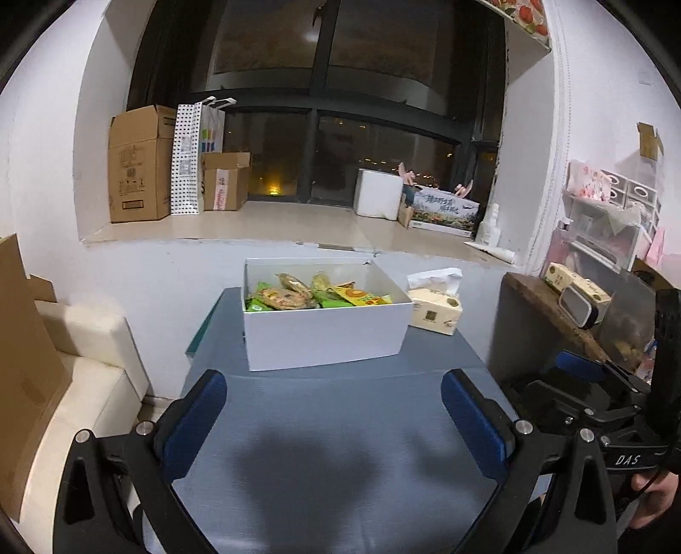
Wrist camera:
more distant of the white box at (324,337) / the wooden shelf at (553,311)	wooden shelf
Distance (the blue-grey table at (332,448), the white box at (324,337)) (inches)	7
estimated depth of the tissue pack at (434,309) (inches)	22
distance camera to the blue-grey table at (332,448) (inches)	12
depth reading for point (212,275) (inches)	25
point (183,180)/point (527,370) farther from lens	point (527,370)
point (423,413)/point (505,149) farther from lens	point (505,149)
